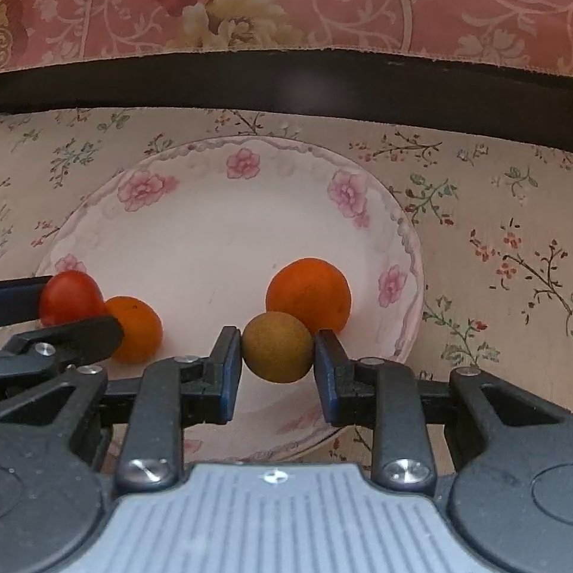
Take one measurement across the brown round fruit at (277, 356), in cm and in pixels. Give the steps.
Physical span ≈ 2.3 cm
Edge pixels: (277, 312), (277, 383)
Span in the image = 383 - 312 = 71 px
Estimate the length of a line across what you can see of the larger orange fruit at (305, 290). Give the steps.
Physical span ≈ 3.5 cm
Edge pixels: (274, 276), (350, 312)
Span in the image = √((350 - 274)² + (312 - 276)²) = 84 px
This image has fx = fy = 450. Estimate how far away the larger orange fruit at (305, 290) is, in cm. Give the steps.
Depth = focal length × physical span / span in the image = 450 × 3.5 / 84 = 18.8 cm
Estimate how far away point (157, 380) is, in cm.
8.8
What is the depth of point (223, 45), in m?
0.284
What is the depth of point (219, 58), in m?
0.297
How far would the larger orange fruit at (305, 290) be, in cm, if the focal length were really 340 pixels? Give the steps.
Depth = focal length × physical span / span in the image = 340 × 3.5 / 84 = 14.2 cm
